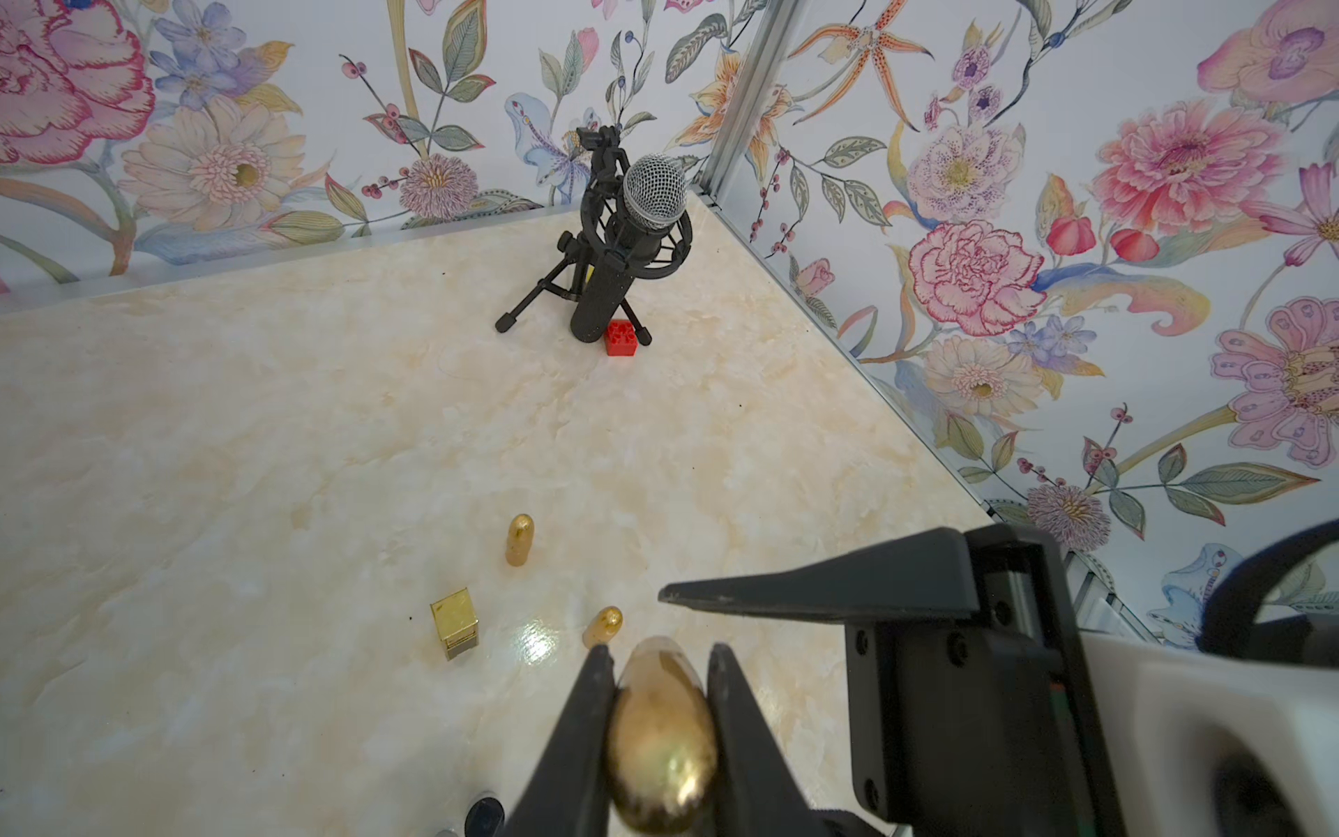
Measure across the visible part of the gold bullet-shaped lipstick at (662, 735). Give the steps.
Real size: about 1.7 cm
Endpoints: (607, 735), (715, 735)
Apparent size = 715 - 607 = 108 px
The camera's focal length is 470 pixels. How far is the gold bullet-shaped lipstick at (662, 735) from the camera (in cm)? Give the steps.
Distance from the camera = focal length * real size / apparent size = 470 * 1.7 / 108 = 7.4 cm
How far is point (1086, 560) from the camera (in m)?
0.601
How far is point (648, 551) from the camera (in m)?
0.436
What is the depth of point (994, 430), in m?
0.637
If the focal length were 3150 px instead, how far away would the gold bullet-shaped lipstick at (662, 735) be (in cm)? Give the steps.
Distance from the camera = focal length * real size / apparent size = 3150 * 1.7 / 108 = 49.6 cm
